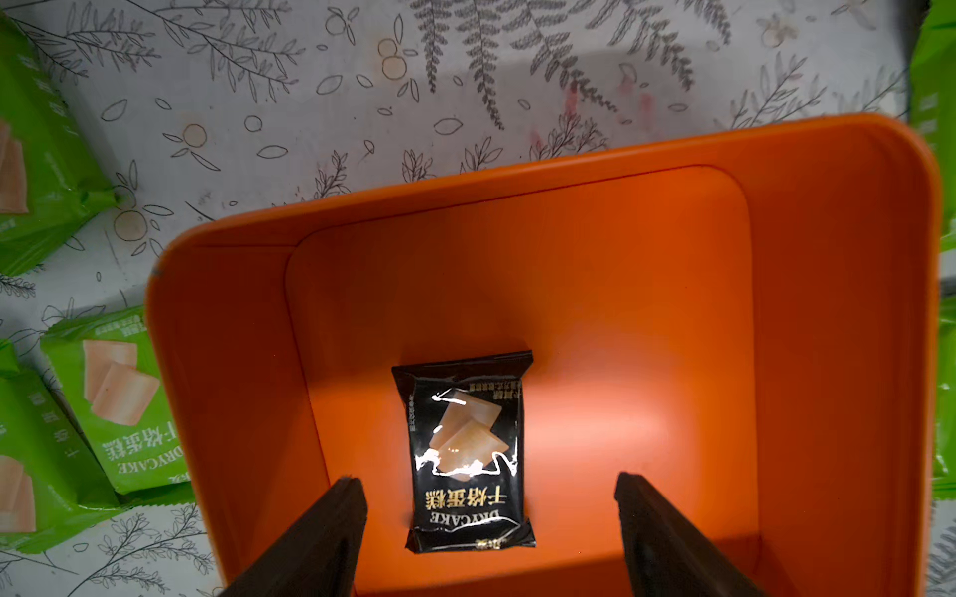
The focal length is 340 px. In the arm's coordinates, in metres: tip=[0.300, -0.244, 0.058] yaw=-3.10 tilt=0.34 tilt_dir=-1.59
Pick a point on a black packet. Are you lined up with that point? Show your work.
Black packet: at (459, 396)
Spot straight below the gripper: (481, 431)
Gap right in the image ≈ -0.007 m
Gap up in the image ≈ 0.013 m
Image right, in the arm's axes = (cos(yaw), sin(yaw)) = (cos(-3.10), sin(-3.10)) = (-0.999, -0.042)
Image up, in the arm's axes = (-sin(yaw), cos(yaw)) = (0.042, -0.999)
Move = gap right * image right + gap up * image up = -0.007 * (-0.999, -0.042) + 0.013 * (0.042, -0.999) = (0.008, -0.013) m
Goal = tip + move = (0.300, -0.244) + (0.008, -0.013) = (0.308, -0.257) m
Length of the move = sqrt(0.008^2 + (-0.013)^2) = 0.015 m
Lined up (within 0.02 m)? 0.015 < 0.02, so yes
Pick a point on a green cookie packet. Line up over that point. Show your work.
Green cookie packet: at (101, 355)
Spot straight below the gripper: (481, 431)
Gap right in the image ≈ -0.140 m
Gap up in the image ≈ 0.029 m
Image right, in the arm's axes = (cos(yaw), sin(yaw)) = (cos(-3.10), sin(-3.10)) = (-0.999, -0.042)
Image up, in the arm's axes = (-sin(yaw), cos(yaw)) = (0.042, -0.999)
Move = gap right * image right + gap up * image up = -0.140 * (-0.999, -0.042) + 0.029 * (0.042, -0.999) = (0.141, -0.023) m
Goal = tip + move = (0.300, -0.244) + (0.141, -0.023) = (0.441, -0.267) m
Length of the move = sqrt(0.141^2 + (-0.023)^2) = 0.143 m
Lined up before the move (within 0.02 m)? 0.143 >= 0.02, so no
